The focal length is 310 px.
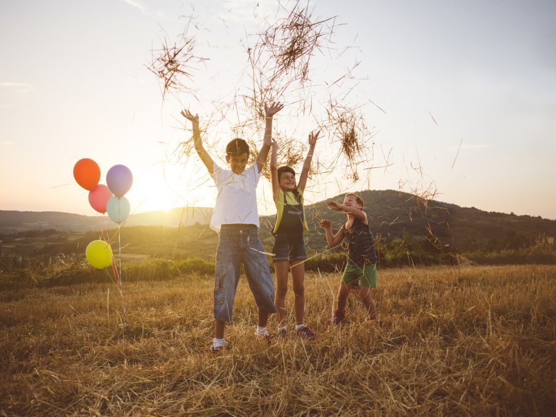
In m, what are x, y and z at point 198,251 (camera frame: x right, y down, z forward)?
(-5.52, 2.96, 21.67)

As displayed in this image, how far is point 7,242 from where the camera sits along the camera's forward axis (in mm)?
22762

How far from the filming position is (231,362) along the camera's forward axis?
3.07 meters

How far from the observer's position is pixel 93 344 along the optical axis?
13.7 feet

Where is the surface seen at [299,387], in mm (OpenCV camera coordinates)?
(178, 1495, 2618)

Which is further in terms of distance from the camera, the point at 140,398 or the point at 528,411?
the point at 140,398

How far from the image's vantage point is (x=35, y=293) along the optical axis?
925 cm

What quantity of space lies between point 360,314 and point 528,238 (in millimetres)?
23491

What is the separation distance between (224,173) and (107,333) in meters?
3.01

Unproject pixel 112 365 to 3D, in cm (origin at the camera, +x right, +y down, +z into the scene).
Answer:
(-187, 177, 351)

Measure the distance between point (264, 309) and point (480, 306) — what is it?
2948 mm

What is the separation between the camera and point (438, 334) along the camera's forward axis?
3.45 m

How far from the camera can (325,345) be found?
3.37 metres

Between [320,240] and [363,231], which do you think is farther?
[320,240]

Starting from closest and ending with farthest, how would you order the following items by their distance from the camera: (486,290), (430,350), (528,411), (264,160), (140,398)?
(528,411), (140,398), (430,350), (264,160), (486,290)

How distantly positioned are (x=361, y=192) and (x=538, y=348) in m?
2.90

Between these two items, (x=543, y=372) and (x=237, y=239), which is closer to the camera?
(x=543, y=372)

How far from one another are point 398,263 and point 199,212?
1390cm

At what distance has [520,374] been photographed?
2.22 m

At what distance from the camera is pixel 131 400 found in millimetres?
2643

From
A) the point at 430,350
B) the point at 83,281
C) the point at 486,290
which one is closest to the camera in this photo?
the point at 430,350

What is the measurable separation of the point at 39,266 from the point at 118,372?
39.6ft

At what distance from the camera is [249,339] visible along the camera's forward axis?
142 inches
